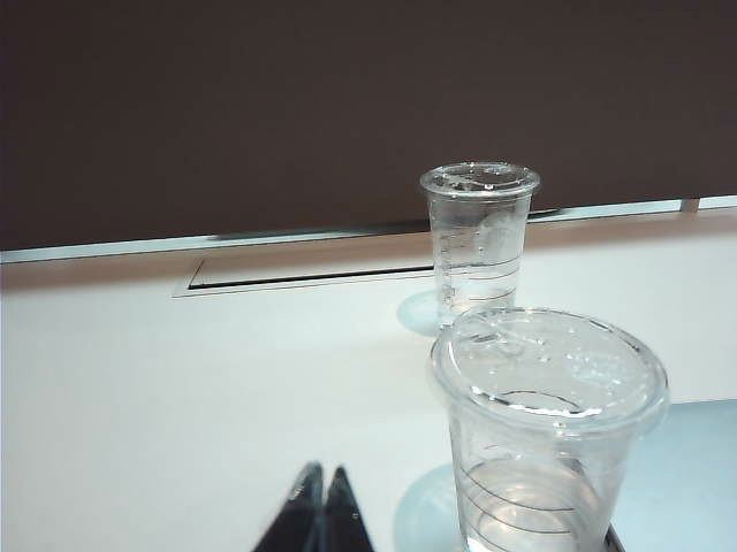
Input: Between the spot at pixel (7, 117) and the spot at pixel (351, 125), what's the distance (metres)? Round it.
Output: Roughly 0.40 metres.
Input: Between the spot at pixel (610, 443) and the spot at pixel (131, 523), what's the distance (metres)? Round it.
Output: Roughly 0.27 metres.
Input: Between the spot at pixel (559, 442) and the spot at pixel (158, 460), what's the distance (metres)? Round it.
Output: Roughly 0.28 metres.
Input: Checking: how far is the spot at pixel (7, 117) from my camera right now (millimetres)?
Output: The camera is 603 millimetres from the spot at pixel (7, 117).
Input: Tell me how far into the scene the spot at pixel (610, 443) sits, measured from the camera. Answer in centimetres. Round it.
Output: About 19 centimetres from the camera.
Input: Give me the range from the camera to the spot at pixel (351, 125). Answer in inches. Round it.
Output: 25 inches.
